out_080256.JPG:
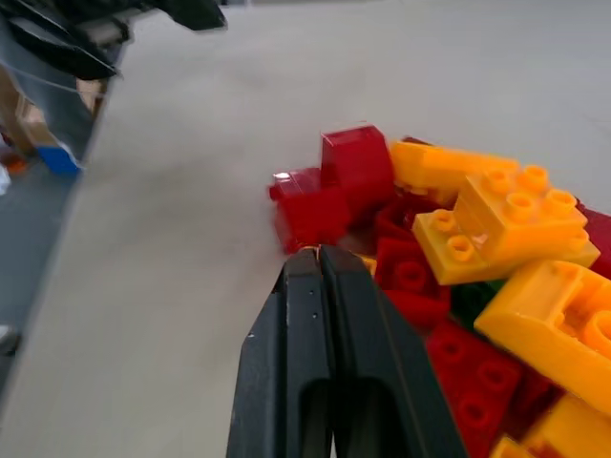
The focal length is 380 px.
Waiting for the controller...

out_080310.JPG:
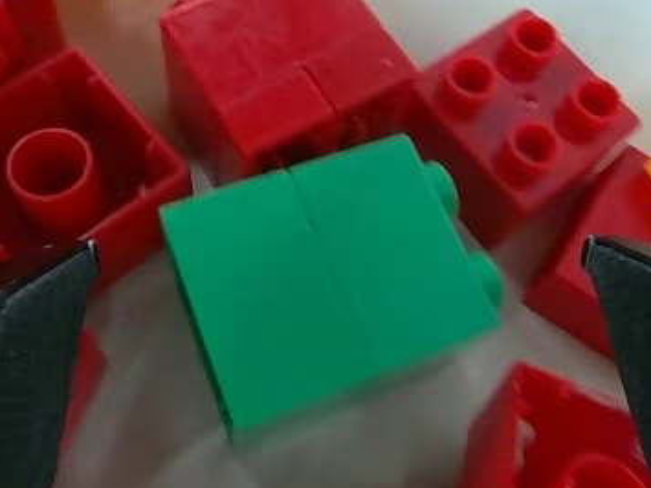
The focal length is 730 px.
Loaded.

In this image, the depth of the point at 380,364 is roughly 3.8 inches.
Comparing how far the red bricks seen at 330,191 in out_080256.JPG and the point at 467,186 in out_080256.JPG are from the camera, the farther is the red bricks seen at 330,191 in out_080256.JPG.
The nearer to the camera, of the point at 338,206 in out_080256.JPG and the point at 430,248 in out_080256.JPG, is the point at 430,248 in out_080256.JPG.
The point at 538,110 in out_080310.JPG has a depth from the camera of 4.9 inches.
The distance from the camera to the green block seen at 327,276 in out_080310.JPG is 4.0 inches.
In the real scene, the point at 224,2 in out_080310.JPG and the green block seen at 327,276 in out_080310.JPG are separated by 2.0 inches, point to point.
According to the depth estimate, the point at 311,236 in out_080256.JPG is 6.6 inches from the camera.
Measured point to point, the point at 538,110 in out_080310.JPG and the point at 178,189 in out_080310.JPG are 2.5 inches apart.
